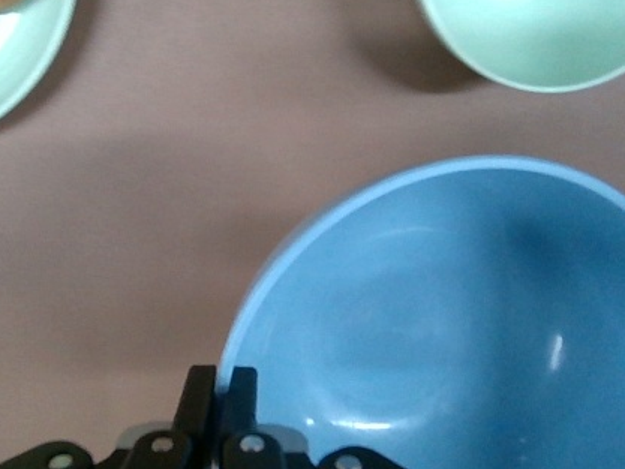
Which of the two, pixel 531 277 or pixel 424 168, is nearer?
pixel 424 168

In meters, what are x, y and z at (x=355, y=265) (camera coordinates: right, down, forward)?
(0.013, 0.010, 0.183)

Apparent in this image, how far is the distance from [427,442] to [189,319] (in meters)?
0.178

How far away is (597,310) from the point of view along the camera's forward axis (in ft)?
0.589

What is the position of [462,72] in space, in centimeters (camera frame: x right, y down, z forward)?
(8.1, -8.9, 32.1)

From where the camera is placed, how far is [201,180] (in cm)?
31.7

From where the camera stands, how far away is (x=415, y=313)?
0.194 metres

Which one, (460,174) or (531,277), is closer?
(460,174)

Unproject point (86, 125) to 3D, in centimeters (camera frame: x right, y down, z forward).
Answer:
(-12.1, -5.9, 29.9)

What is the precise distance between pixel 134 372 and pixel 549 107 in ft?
0.935

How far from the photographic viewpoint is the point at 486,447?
0.197m

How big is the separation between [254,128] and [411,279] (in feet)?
0.514

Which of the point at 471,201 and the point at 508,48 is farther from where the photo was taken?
the point at 508,48

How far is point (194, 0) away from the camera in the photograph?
0.288 meters

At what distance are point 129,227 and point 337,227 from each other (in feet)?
0.604

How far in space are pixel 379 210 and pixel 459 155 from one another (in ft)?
0.587

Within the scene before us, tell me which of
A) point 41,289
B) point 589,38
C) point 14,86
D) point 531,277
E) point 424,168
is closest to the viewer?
point 424,168

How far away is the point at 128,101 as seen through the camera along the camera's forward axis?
0.979 feet

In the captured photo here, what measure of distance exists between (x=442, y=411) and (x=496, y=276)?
0.163 feet

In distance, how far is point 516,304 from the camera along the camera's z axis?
19.1 centimetres

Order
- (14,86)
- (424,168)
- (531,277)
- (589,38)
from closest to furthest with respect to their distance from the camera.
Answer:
(424,168) → (531,277) → (14,86) → (589,38)

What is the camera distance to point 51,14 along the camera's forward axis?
26.3cm

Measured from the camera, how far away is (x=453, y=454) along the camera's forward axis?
0.652 feet
